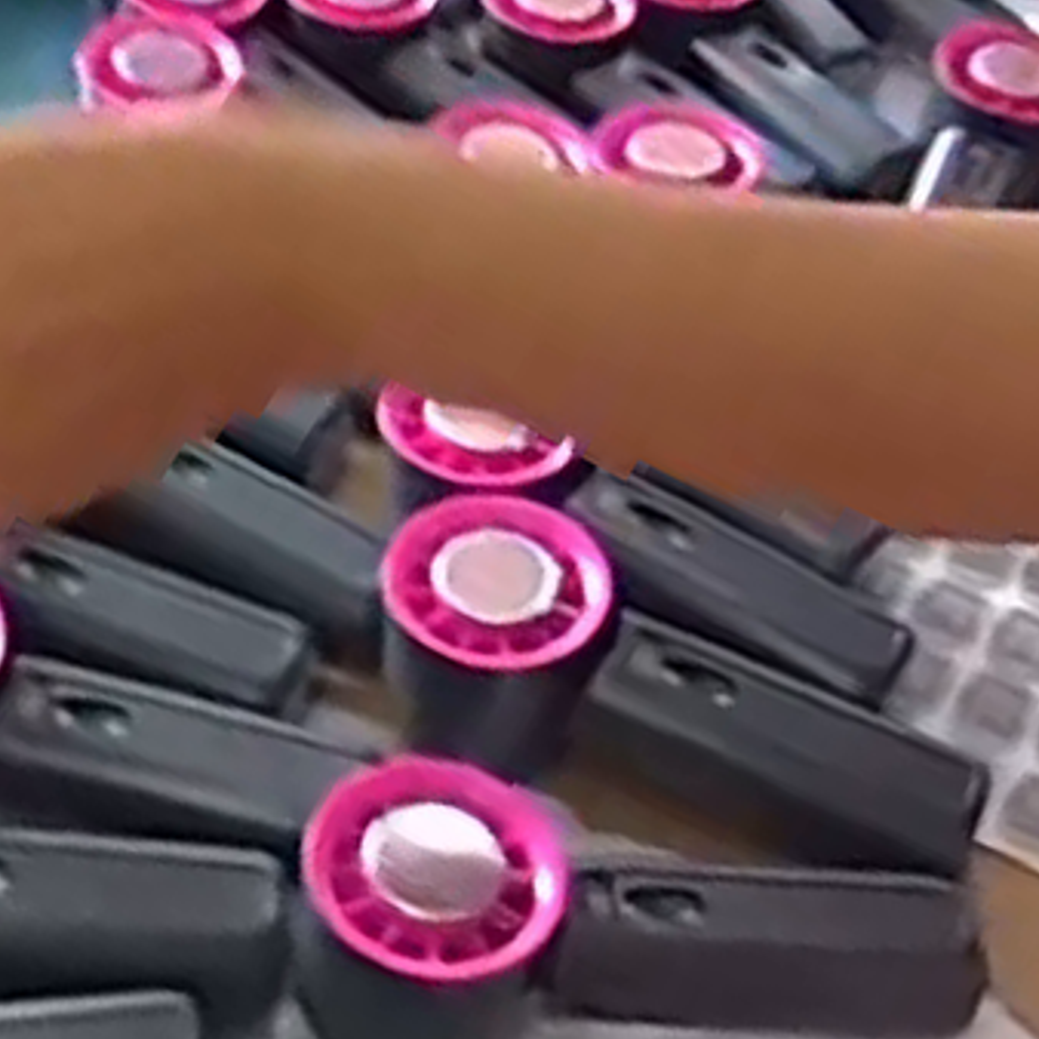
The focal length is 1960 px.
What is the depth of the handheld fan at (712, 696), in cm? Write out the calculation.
Opposite edges: (395, 533), (965, 858)
Actual size ≈ 16.9 cm
Size in the image = √((965 − 395)² + (858 − 533)²) = 656 px
Distance = focal length × actual size ÷ size in the image = 1960 × 16.9 ÷ 656 = 50.5 cm
